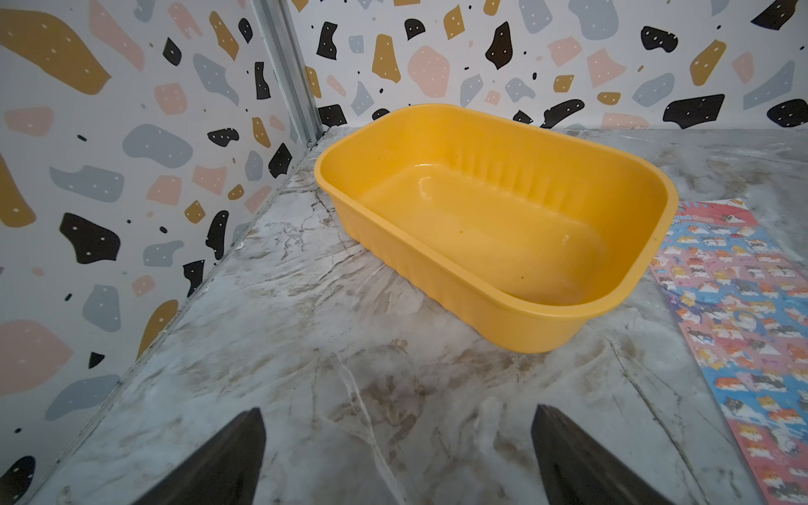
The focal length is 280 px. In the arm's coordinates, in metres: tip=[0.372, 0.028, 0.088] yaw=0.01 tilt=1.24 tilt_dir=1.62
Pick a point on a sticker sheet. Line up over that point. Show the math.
Sticker sheet: at (733, 288)
Where the gripper would land: (414, 472)
Offset right in the picture ≈ 0.226 m
Offset up in the picture ≈ 0.096 m
Picture right, in the arm's axes = (cos(yaw), sin(yaw)) = (cos(0.01), sin(0.01)) = (1.000, 0.010)
Picture up, in the arm's axes = (-sin(yaw), cos(yaw)) = (-0.010, 1.000)
Move = offset right * picture right + offset up * picture up = 0.226 * (1.000, 0.010) + 0.096 * (-0.010, 1.000) = (0.225, 0.098) m
New position = tip + move = (0.372, 0.028) + (0.225, 0.098) = (0.597, 0.126) m
Distance to move = sqrt(0.225^2 + 0.098^2) = 0.245 m
Lined up to begin with (within 0.02 m)? 0.245 >= 0.02, so no
